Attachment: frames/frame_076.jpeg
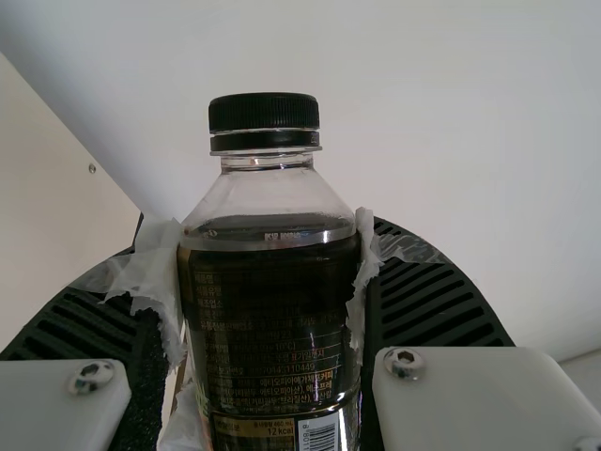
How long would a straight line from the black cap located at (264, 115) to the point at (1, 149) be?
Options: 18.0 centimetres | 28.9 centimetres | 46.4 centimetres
46.4 centimetres
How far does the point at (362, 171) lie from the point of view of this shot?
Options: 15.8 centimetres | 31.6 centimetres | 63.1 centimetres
63.1 centimetres
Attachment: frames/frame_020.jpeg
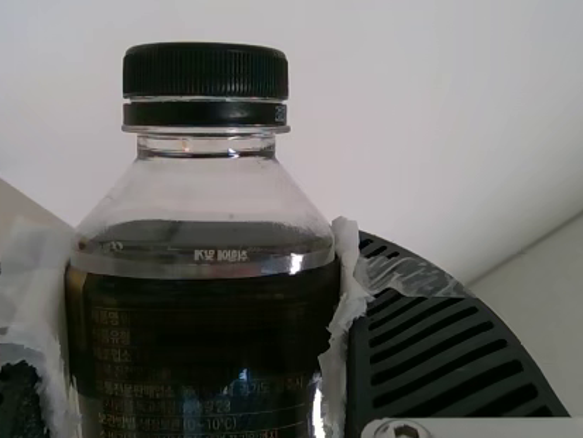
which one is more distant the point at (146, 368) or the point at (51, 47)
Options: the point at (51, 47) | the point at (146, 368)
the point at (51, 47)
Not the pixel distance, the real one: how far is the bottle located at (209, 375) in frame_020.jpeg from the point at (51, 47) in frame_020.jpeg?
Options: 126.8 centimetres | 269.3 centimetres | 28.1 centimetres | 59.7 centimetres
59.7 centimetres
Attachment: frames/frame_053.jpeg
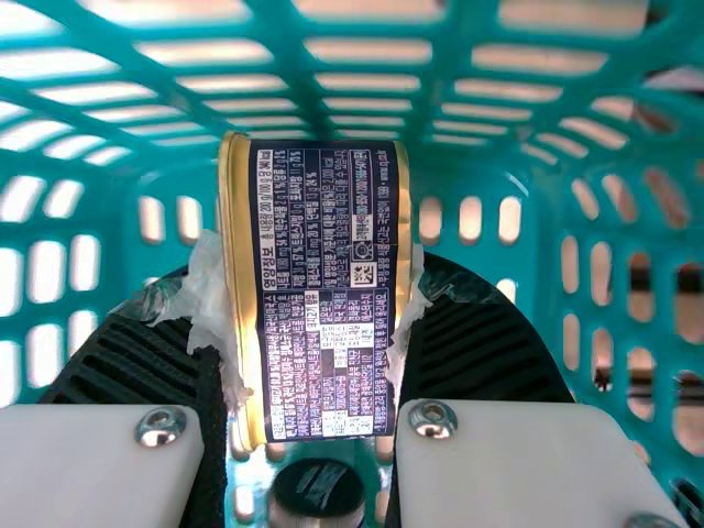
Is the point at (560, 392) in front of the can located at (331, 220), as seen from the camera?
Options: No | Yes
Yes
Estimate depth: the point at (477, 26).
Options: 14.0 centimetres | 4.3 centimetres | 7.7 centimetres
7.7 centimetres
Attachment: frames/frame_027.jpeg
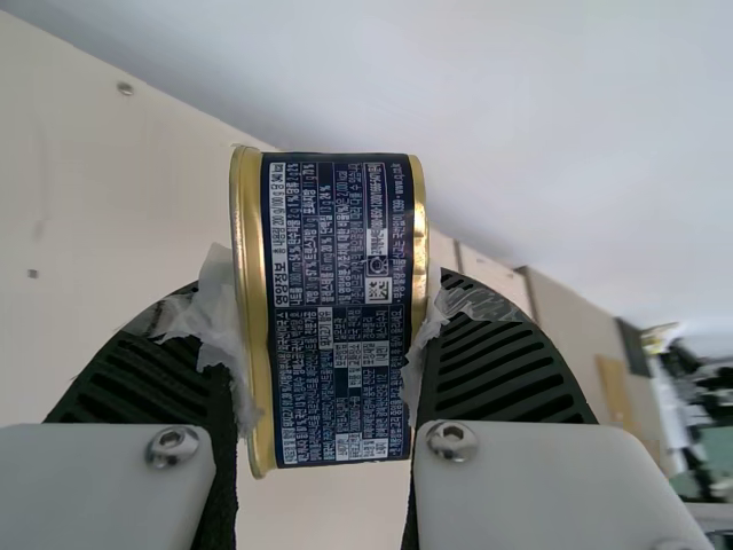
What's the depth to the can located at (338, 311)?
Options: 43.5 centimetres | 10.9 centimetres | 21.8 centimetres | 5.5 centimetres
10.9 centimetres
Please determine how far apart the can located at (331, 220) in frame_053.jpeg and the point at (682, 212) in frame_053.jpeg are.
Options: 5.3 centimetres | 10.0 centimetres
10.0 centimetres
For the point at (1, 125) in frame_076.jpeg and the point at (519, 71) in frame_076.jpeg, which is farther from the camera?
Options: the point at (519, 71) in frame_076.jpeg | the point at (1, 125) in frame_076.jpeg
the point at (519, 71) in frame_076.jpeg
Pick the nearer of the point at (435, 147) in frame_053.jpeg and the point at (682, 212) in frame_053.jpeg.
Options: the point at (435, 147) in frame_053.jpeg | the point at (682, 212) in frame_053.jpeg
the point at (682, 212) in frame_053.jpeg
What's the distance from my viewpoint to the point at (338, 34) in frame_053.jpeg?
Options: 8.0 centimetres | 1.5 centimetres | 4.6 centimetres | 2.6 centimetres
8.0 centimetres
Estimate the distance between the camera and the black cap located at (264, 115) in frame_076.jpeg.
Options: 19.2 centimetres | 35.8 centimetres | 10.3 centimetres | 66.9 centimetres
10.3 centimetres
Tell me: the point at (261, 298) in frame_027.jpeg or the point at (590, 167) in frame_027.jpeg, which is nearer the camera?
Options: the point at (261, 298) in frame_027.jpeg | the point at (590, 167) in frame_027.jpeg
the point at (261, 298) in frame_027.jpeg
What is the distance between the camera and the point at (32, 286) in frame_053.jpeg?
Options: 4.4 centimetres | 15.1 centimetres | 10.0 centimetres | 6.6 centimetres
15.1 centimetres
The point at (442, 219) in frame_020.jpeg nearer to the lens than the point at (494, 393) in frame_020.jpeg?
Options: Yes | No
No
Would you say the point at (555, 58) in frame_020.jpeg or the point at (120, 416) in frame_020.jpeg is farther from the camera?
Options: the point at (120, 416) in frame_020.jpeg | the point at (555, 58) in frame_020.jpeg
the point at (555, 58) in frame_020.jpeg
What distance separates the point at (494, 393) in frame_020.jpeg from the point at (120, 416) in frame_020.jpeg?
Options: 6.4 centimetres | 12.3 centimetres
6.4 centimetres
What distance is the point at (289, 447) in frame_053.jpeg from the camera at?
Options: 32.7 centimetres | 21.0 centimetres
21.0 centimetres
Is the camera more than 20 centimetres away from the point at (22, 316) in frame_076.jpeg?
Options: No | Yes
Yes
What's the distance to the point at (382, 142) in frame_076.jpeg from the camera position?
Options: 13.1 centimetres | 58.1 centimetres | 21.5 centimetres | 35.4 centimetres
58.1 centimetres
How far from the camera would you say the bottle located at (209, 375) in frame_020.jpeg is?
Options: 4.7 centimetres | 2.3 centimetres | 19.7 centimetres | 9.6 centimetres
9.6 centimetres
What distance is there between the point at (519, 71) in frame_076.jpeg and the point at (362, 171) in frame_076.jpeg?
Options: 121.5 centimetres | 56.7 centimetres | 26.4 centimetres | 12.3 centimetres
26.4 centimetres
